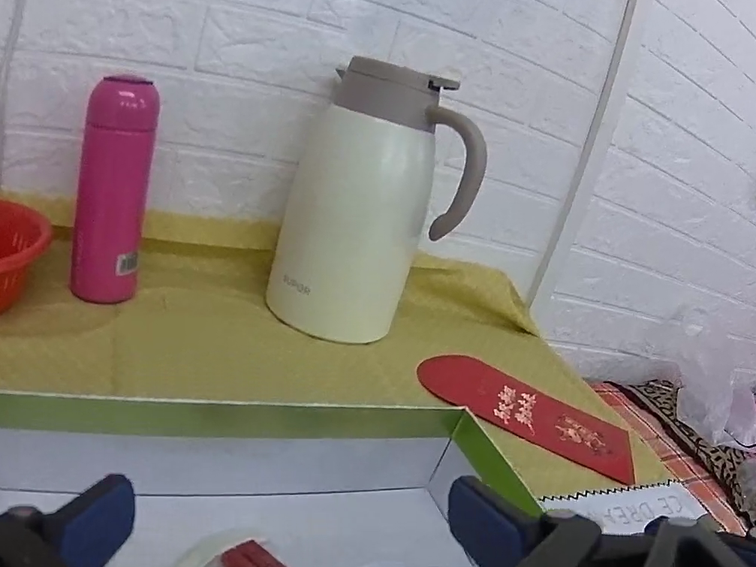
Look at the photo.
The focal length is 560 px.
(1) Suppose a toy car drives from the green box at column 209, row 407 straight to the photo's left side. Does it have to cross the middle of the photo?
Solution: no
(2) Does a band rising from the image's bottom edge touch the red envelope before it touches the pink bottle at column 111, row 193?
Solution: yes
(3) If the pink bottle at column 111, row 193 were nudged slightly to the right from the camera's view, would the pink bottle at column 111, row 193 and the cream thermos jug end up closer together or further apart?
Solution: closer together
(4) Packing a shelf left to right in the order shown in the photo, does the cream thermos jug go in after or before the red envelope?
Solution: before
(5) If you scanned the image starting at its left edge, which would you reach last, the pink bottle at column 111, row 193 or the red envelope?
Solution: the red envelope
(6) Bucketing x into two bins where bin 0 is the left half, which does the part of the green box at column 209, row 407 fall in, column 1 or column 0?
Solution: column 0
